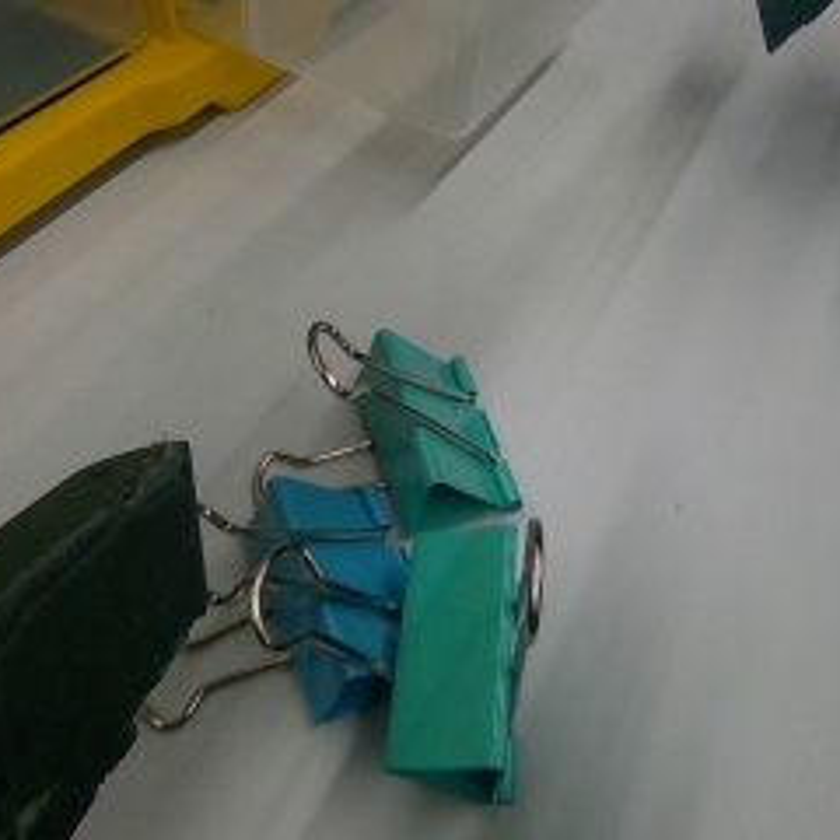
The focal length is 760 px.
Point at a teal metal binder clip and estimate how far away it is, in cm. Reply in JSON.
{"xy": [411, 393], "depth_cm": 16.1}
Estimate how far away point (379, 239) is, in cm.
22.0
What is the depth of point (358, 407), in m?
0.181
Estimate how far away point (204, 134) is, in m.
0.238
